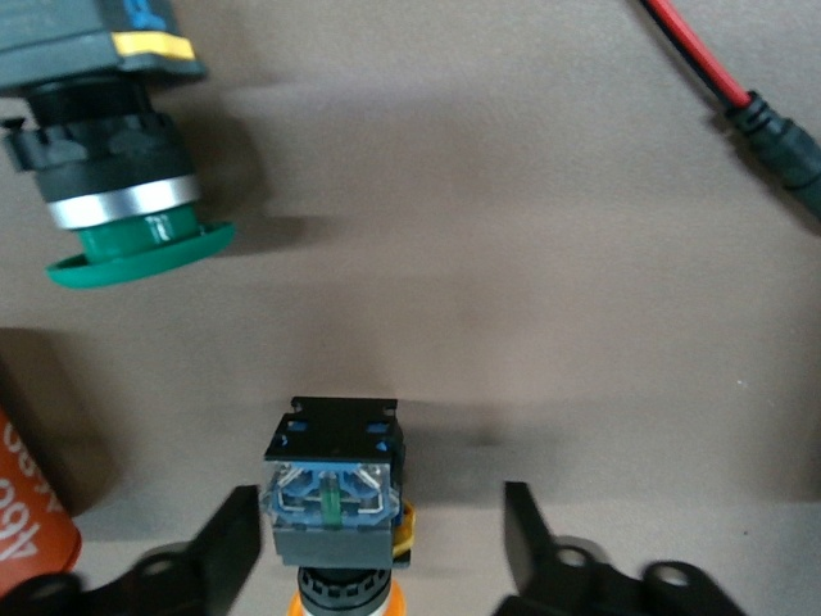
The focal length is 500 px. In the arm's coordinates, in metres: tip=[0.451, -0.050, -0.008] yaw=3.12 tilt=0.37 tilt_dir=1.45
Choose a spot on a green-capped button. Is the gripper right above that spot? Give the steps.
Green-capped button: pixel (122, 193)
Where the gripper would land: (383, 501)
Error right in the picture ≈ -0.044 m
Error up in the picture ≈ 0.107 m
Picture right, in the arm's axes = (cos(yaw), sin(yaw)) = (cos(3.12), sin(3.12)) = (-1.000, 0.022)
Picture up, in the arm's axes = (-sin(yaw), cos(yaw)) = (-0.022, -1.000)
Move = error right × picture right + error up × picture up = -0.044 × (-1.000, 0.022) + 0.107 × (-0.022, -1.000) = (0.042, -0.108) m
New position = tip + move = (0.451, -0.050) + (0.042, -0.108) = (0.493, -0.158) m
Distance to move = √(0.042² + (-0.108)²) = 0.116 m
Lined up (within 0.02 m)? 0.116 ≥ 0.02, so no
